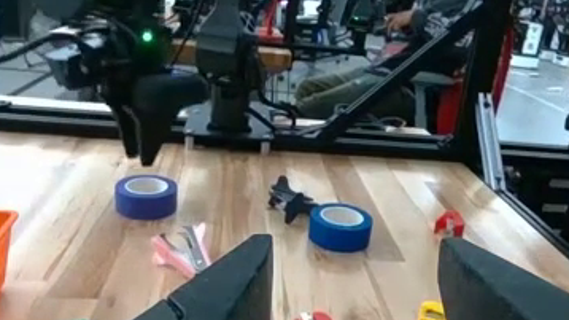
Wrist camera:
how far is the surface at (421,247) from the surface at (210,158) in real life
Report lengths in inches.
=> ~12.6 in
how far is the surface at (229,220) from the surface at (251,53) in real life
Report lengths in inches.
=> ~10.6 in
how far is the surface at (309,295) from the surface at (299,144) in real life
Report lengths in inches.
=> ~14.8 in
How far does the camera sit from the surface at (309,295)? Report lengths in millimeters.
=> ~424 mm
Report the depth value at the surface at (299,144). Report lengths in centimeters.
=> ~77.3 cm
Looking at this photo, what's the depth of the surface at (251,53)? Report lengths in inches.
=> ~28.1 in
